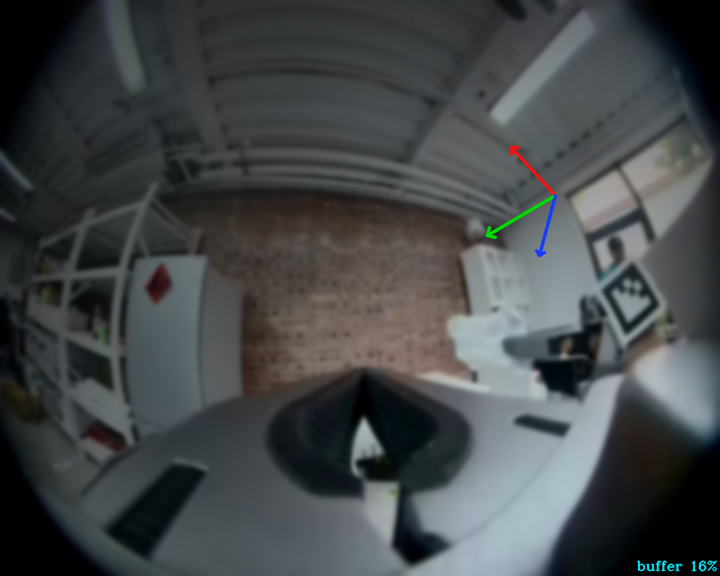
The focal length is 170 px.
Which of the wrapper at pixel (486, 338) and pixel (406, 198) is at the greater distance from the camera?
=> pixel (406, 198)
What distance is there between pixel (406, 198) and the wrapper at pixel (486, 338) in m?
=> roughly 1.92 m
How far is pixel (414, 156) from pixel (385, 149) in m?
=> roughly 0.34 m
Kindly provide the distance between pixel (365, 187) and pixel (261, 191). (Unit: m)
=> roughly 1.00 m
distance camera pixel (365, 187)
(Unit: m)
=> roughly 1.49 m
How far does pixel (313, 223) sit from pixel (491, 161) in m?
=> roughly 2.27 m
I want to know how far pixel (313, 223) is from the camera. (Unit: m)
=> roughly 1.43 m
